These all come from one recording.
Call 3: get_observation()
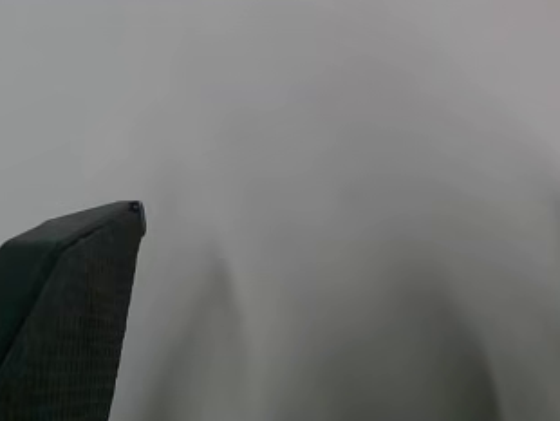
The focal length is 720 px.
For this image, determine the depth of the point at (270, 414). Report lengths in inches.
4.6 inches
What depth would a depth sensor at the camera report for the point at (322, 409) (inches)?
4.6 inches
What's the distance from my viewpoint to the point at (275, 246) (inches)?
5.3 inches
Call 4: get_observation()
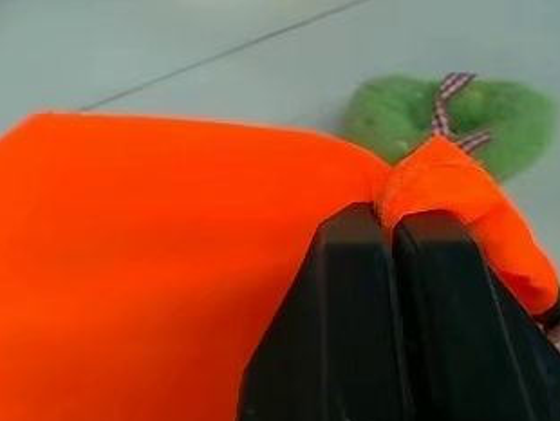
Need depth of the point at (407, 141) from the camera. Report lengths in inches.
9.5 inches
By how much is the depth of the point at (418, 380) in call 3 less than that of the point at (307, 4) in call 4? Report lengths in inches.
9.3 inches
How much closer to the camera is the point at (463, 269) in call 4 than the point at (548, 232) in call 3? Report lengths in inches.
2.2 inches
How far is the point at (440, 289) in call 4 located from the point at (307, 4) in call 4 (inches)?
12.0 inches
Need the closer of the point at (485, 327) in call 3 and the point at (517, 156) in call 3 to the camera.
the point at (485, 327) in call 3
